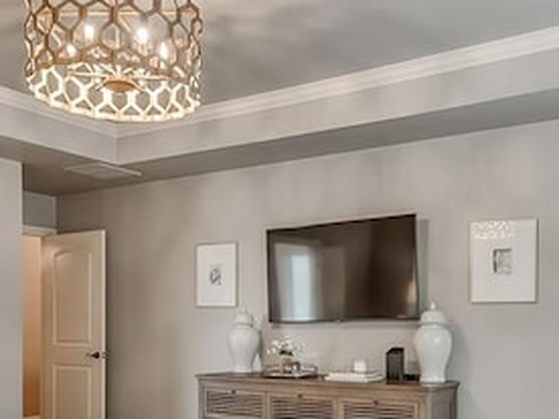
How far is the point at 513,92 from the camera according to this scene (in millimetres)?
3787

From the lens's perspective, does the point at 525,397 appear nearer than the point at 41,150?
Yes

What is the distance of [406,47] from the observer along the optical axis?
154 inches

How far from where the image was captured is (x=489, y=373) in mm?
4247

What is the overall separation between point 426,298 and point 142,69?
8.33ft

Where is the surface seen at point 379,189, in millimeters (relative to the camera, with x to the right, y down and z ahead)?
(700, -128, 4839)

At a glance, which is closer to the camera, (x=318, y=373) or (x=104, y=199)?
(x=318, y=373)

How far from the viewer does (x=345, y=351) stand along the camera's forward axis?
15.9 ft

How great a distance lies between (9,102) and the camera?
476cm

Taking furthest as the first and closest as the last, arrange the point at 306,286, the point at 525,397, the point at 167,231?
1. the point at 167,231
2. the point at 306,286
3. the point at 525,397

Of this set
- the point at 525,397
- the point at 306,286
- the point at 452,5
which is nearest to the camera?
the point at 452,5

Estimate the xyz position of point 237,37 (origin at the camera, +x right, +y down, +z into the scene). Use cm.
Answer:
(-21, -88, 383)

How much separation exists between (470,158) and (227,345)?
232 centimetres

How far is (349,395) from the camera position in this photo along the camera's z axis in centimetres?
414

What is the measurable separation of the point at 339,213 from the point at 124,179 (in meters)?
1.99

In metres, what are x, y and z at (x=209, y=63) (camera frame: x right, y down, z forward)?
(-0.39, -0.82, 4.21)

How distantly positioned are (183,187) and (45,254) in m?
1.64

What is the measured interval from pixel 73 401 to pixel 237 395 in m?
2.23

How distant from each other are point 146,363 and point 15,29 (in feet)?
10.0

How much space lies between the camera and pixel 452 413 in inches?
167

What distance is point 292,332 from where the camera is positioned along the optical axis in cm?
510

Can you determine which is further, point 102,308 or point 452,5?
point 102,308

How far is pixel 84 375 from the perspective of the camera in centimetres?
615
